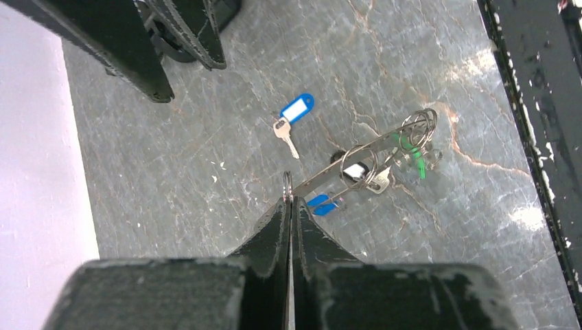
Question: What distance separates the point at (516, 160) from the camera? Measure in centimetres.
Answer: 25.0 centimetres

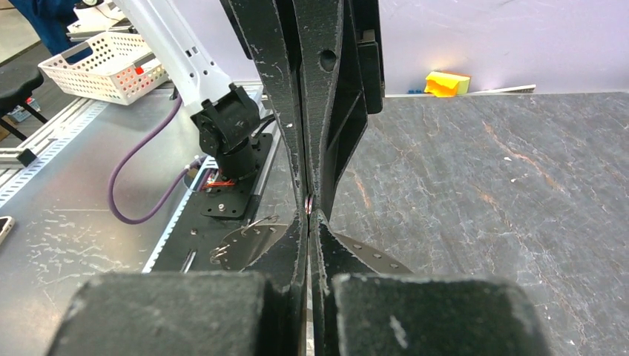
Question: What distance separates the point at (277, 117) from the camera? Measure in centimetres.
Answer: 15.4 centimetres

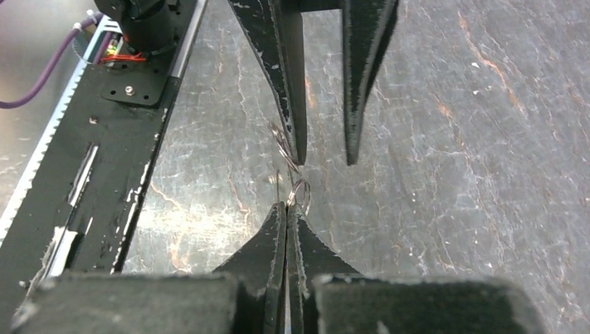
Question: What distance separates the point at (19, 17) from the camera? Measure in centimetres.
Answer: 47.1 centimetres

